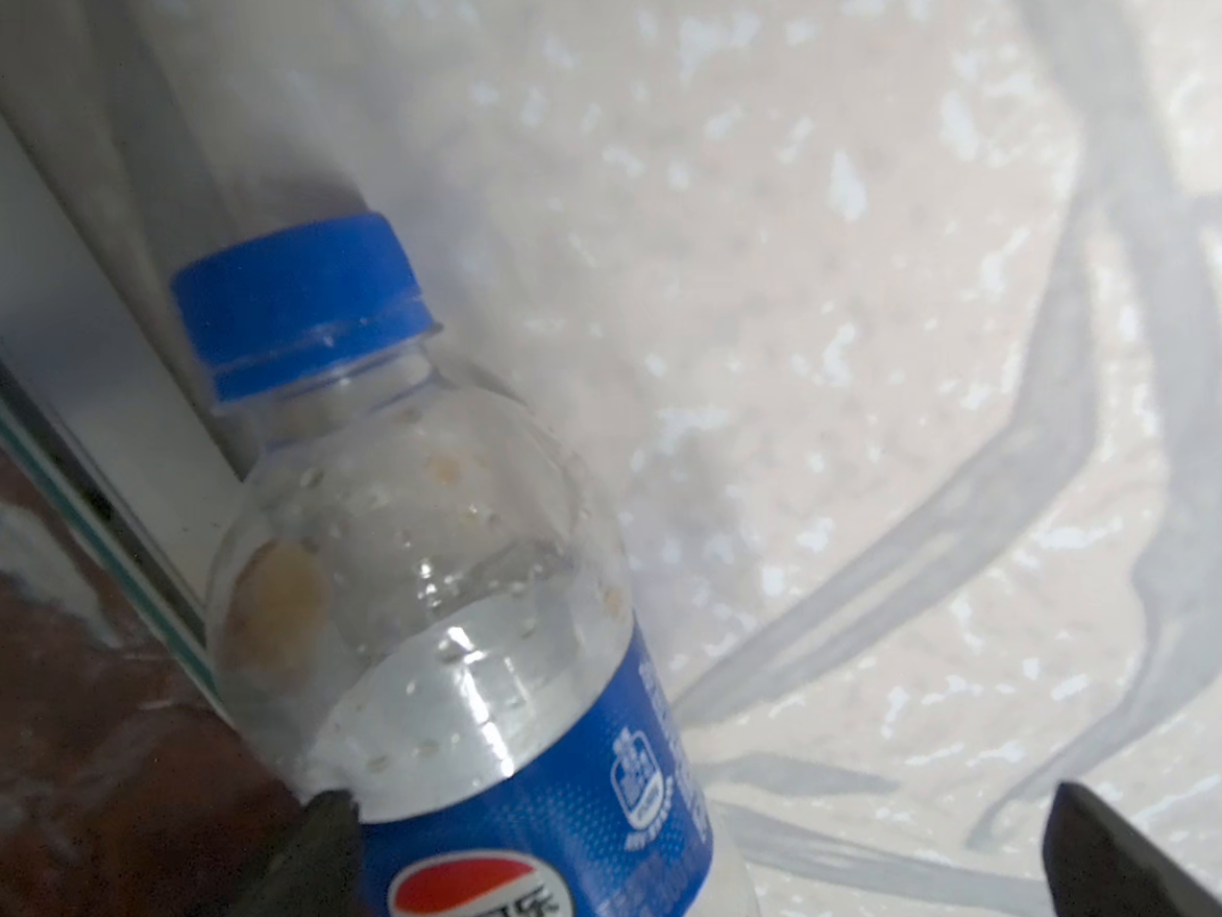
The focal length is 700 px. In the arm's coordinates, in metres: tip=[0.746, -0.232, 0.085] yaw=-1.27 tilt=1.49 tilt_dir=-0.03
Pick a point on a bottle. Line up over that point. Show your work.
Bottle: pixel (425, 647)
Going straight down, the gripper lands at: (512, 846)
Error right in the picture ≈ -0.023 m
Error up in the picture ≈ 0.018 m
Picture right, in the arm's axes = (cos(yaw), sin(yaw)) = (cos(-1.27), sin(-1.27)) = (0.296, -0.955)
Picture up, in the arm's axes = (-sin(yaw), cos(yaw)) = (0.955, 0.296)
Move = error right × picture right + error up × picture up = -0.023 × (0.296, -0.955) + 0.018 × (0.955, 0.296) = (0.010, 0.027) m
Target = tip + move = (0.746, -0.232) + (0.010, 0.027) = (0.756, -0.205) m
Distance to move = √(0.010² + 0.027²) = 0.029 m
Lined up to begin with (within 0.02 m)? 0.029 ≥ 0.02, so no
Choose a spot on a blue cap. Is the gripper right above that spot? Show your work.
Blue cap: pixel (300, 299)
Going straight down, the gripper lands at: (512, 846)
Error right in the picture ≈ -0.058 m
Error up in the picture ≈ 0.046 m
Picture right, in the arm's axes = (cos(yaw), sin(yaw)) = (cos(-1.27), sin(-1.27)) = (0.296, -0.955)
Picture up, in the arm's axes = (-sin(yaw), cos(yaw)) = (0.955, 0.296)
Move = error right × picture right + error up × picture up = -0.058 × (0.296, -0.955) + 0.046 × (0.955, 0.296) = (0.027, 0.069) m
Target = tip + move = (0.746, -0.232) + (0.027, 0.069) = (0.773, -0.163) m
Distance to move = √(0.027² + 0.069²) = 0.074 m
Lined up (within 0.02 m)? 0.074 ≥ 0.02, so no
